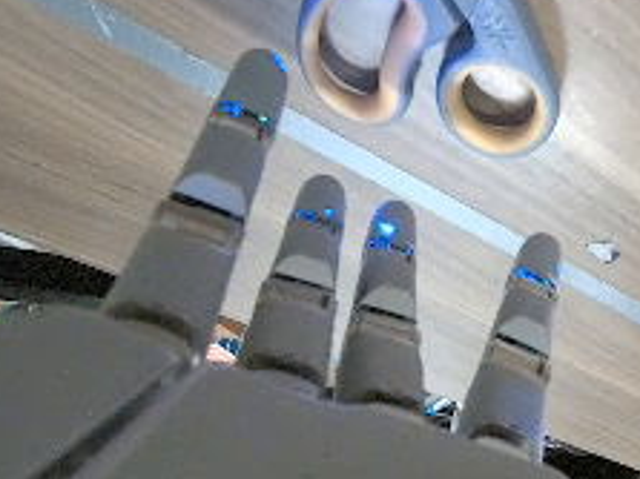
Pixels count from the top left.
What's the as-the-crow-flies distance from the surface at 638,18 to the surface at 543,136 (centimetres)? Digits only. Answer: 5.0
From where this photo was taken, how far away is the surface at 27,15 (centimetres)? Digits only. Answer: 26.6
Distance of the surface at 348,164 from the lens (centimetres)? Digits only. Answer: 28.9
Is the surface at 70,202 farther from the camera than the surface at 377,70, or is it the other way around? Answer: surface at 70,202
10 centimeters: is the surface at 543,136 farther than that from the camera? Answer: yes
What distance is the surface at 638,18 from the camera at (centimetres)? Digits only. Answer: 16.9
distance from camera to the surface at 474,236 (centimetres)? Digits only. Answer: 31.4
